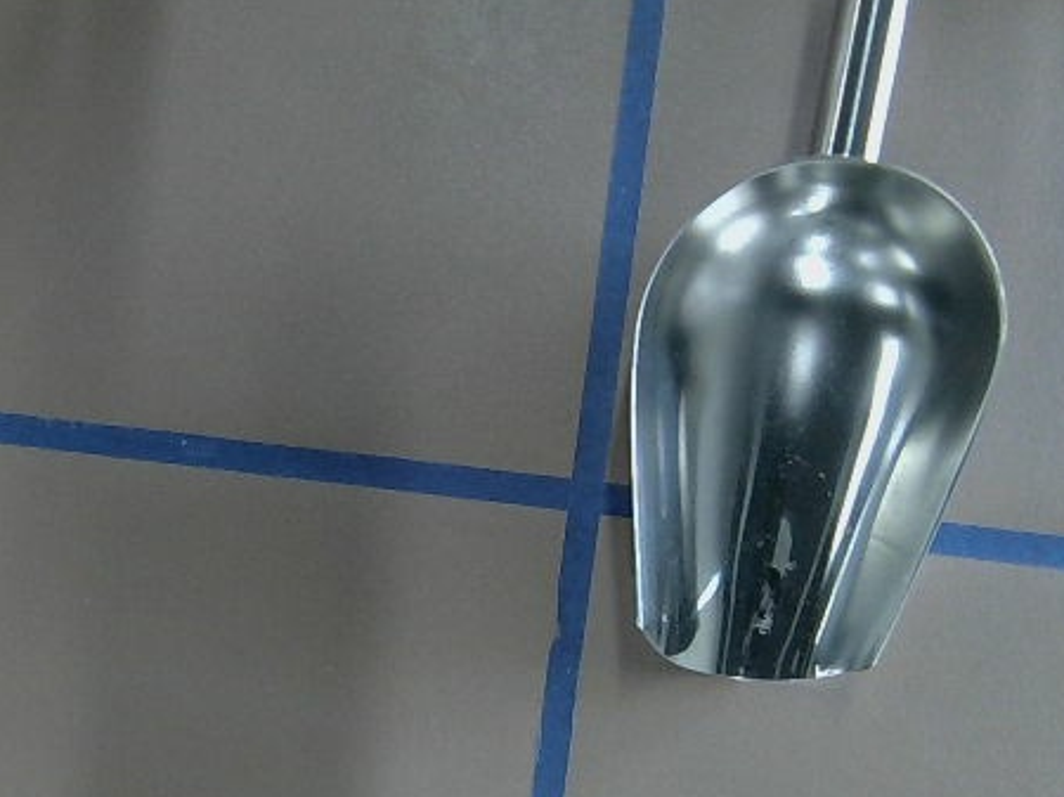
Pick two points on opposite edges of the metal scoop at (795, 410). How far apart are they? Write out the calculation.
True size ≈ 20.3 cm
Opposite edges: (720, 674), (905, 28)
Size in pixels = √((905 − 720)² + (674 − 28)²) = 672 px
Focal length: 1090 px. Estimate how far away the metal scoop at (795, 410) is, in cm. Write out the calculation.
Depth = focal length × true size ÷ size in pixels = 1090 × 20.3 ÷ 672 = 32.9 cm
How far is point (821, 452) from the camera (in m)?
0.302
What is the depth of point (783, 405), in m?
0.301
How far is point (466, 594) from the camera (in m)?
0.336
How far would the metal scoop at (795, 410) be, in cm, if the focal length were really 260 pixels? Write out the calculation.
Depth = focal length × true size ÷ size in pixels = 260 × 20.3 ÷ 672 = 7.9 cm
